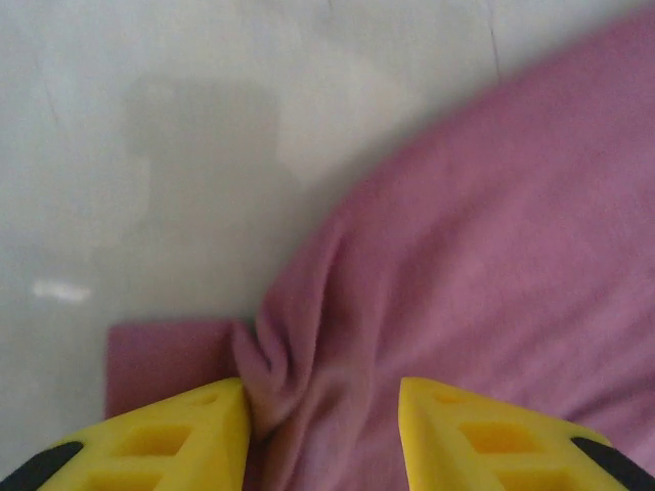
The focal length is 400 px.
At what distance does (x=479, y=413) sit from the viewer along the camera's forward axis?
2.83 inches

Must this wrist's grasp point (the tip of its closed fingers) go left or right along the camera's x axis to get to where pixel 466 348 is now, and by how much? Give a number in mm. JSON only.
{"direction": "right", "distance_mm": 40}

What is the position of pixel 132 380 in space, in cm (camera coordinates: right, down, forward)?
(-4.2, 2.9, 8.8)

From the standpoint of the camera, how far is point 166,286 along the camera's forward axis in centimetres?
9.0

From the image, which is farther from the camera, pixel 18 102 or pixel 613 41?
pixel 613 41

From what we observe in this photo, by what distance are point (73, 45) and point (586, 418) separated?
180 millimetres

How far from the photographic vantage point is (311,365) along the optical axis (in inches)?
3.56

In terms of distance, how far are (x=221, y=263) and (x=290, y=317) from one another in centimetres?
2.0

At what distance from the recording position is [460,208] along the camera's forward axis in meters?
0.102

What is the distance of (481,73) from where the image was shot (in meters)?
0.098

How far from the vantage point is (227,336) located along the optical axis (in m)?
0.092

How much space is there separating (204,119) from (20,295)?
5.3 centimetres

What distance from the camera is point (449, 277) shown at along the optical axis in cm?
10.3

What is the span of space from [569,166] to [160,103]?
0.105m

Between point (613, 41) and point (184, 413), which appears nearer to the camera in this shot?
point (184, 413)

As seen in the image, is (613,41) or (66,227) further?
(613,41)

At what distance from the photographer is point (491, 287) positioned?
0.111m

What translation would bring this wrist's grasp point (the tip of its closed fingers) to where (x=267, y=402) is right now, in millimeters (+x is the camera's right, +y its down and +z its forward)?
(-13, -1, -4)

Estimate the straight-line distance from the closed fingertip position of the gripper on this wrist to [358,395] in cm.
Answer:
0.9

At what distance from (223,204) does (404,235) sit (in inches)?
1.72

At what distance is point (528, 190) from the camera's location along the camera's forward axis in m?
0.107

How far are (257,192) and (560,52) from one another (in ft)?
0.276

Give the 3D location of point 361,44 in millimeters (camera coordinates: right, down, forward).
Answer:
(9, -45, 88)

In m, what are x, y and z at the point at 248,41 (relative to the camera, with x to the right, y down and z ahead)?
(-0.015, -0.042, 0.082)

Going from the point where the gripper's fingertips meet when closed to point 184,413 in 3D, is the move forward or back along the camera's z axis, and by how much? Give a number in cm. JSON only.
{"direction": "back", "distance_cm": 2.0}
